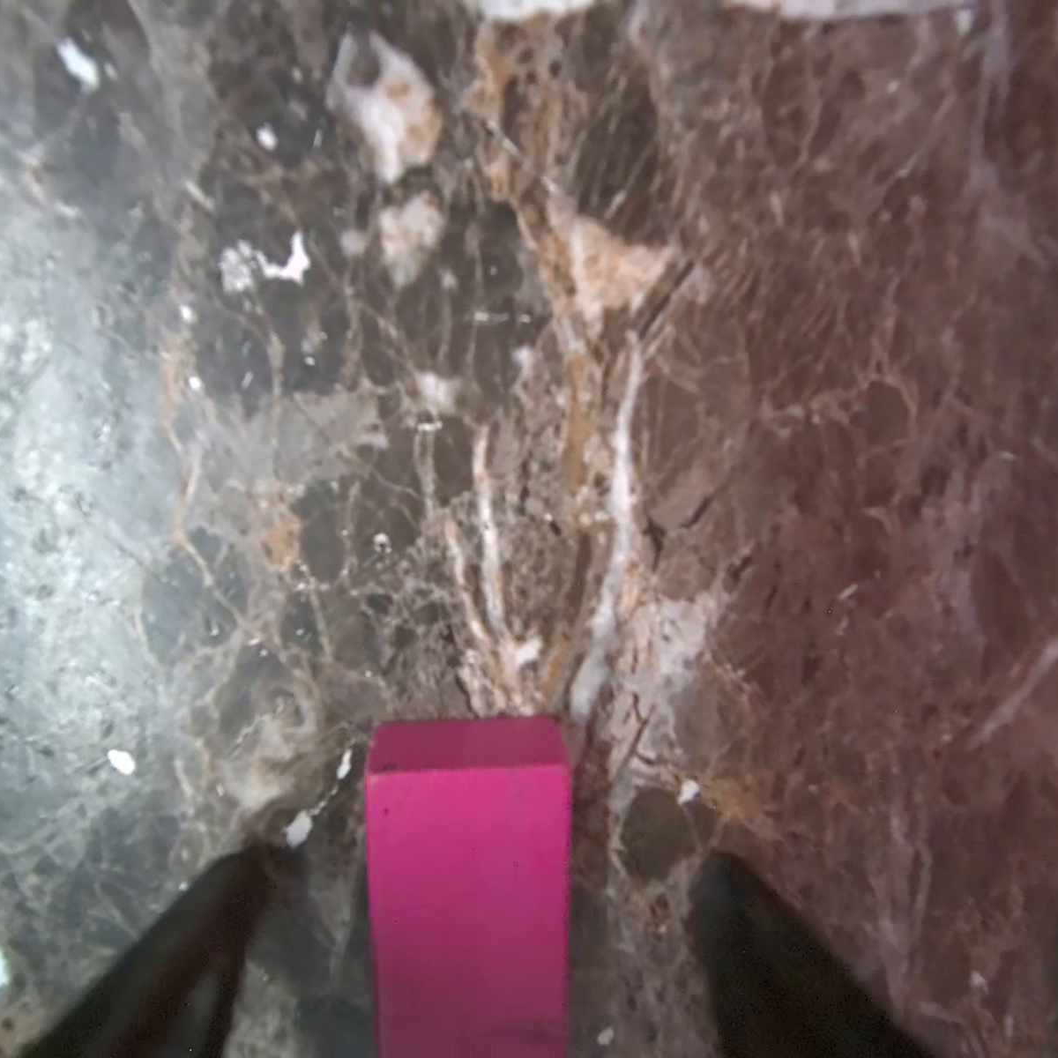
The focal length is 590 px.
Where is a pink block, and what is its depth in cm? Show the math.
Location: (468, 784)
Edges: (368, 887), (568, 887)
Size in the image = 568 - 368 = 200 px
Actual size ≈ 2.8 cm
Depth = focal length · actual size / size in the image = 590 · 2.8 / 200 = 8.3 cm
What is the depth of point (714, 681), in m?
0.098
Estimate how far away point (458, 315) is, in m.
0.085
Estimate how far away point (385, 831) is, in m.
0.082
